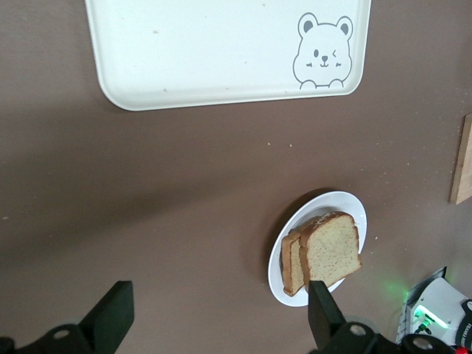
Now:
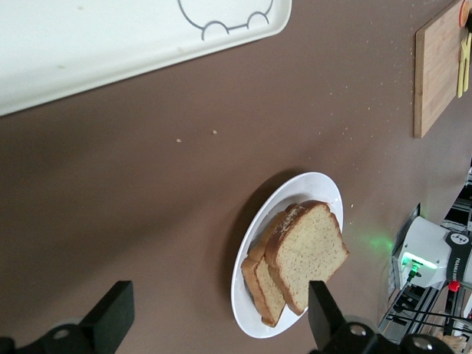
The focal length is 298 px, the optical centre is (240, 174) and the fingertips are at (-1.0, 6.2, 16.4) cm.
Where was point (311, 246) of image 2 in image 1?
[333, 244]
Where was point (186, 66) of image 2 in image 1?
[286, 102]
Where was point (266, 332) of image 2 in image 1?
[284, 299]
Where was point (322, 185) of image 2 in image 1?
[354, 206]
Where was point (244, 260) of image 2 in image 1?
[285, 236]
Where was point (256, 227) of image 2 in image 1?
[298, 218]
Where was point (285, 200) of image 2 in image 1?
[324, 208]
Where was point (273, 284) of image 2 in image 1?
[299, 263]
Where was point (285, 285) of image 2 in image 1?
[308, 265]
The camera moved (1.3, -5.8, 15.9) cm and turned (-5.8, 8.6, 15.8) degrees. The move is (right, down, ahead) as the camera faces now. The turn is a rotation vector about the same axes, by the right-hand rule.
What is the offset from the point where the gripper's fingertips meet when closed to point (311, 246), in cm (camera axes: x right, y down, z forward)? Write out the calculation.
Same point in image 1: (333, 244)
Lens distortion: small
Without the rotation = (333, 244) rotated by (5.8, -8.6, -15.8) degrees = (296, 191)
Shift in y = 191 - 246 = -55 px
Pixels from centre = 191 - 174 = 17 px
Depth = (focal length × move down - pixels from centre × move ahead) / shift = (298 × (-5.8) - 17 × 15.9) / (-55) = (-1728.4 - 270.3) / (-55) = -1998.7 / (-55) = 36.3 cm
Right of the camera = (x - centre x) × depth / focal length = (311 - 240) × 36.3 / 298 = 8.6 cm
Down from the camera = (y - centre y) × depth / focal length = (246 - 174) × 36.3 / 298 = 8.8 cm
From the fingertips = (right, down, depth) - fingertips = (8.6, 8.8, 36.3) - (-1.0, 6.2, 16.4) = (9.6, 2.6, 19.9) cm
If I closed now, would that point be between the fingertips? no
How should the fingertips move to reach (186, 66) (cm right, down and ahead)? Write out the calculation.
Same point in image 1: (286, 102)
Lens distortion: small
Without the rotation = (286, 102) rotated by (5.8, -8.6, -15.8) degrees = (216, 66)
Shift in x = 216 - 186 = 30 px
Pixels from centre = 216 - 240 = -24 px
Depth = (focal length × move right - pixels from centre × move ahead) / shift = (298 × 1.3 - (-24) × 15.9) / 30 = (387.4 - (-381.6)) / 30 = 769 / 30 = 25.6 cm
Right of the camera = (x - centre x) × depth / focal length = (186 - 240) × 25.6 / 298 = -4.6 cm
Down from the camera = (y - centre y) × depth / focal length = (66 - 174) × 25.6 / 298 = -9.3 cm
From the fingertips = (right, down, depth) - fingertips = (-4.6, -9.3, 25.6) - (-1.0, 6.2, 16.4) = (-3.6, -15.5, 9.2) cm
If I closed now, would that point be between the fingertips? no
